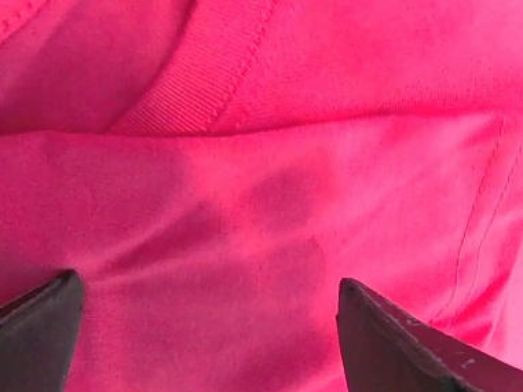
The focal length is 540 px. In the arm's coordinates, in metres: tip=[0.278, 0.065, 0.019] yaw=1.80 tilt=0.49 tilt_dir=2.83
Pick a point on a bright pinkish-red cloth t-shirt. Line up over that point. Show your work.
Bright pinkish-red cloth t-shirt: pixel (366, 43)
Spot straight below the gripper: (203, 283)
Offset right in the image: about 0.046 m
Offset up in the image: about 0.062 m
Image right, in the arm's axes = (cos(yaw), sin(yaw)) = (cos(1.80), sin(1.80)) = (-0.227, 0.974)
Image up, in the arm's axes = (-sin(yaw), cos(yaw)) = (-0.974, -0.227)
Move = offset right * image right + offset up * image up = 0.046 * (-0.227, 0.974) + 0.062 * (-0.974, -0.227) = (-0.071, 0.031) m
Target = tip + move = (0.278, 0.065) + (-0.071, 0.031) = (0.207, 0.096) m
Distance to move = sqrt((-0.071)^2 + 0.031^2) = 0.077 m
Lined up already (within 0.02 m)? 0.077 >= 0.02, so no
